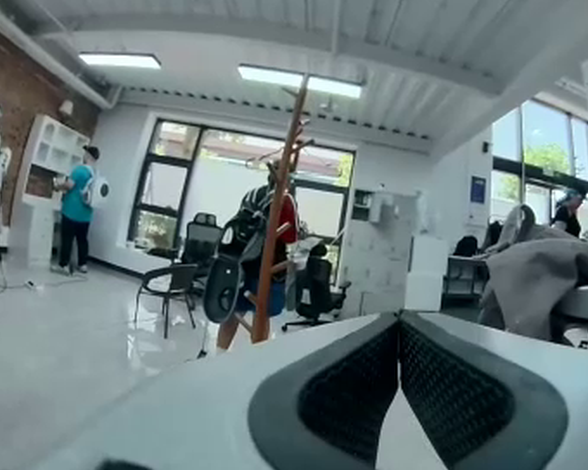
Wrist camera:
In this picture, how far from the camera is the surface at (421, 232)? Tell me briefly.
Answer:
Around 3.37 metres.
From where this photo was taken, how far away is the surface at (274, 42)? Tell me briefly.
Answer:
Around 2.01 metres.
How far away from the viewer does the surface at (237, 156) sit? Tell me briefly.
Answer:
The surface at (237, 156) sits about 4.43 metres away.
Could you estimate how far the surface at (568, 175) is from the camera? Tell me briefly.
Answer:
Around 3.50 metres.
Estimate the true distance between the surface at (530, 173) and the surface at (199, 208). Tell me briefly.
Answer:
I'd say 6.19 metres.
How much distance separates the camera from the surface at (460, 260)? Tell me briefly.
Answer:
The surface at (460, 260) sits about 3.41 metres away.
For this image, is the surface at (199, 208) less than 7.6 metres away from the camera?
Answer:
Yep
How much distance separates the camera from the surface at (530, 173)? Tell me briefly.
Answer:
I'd say 3.61 metres.
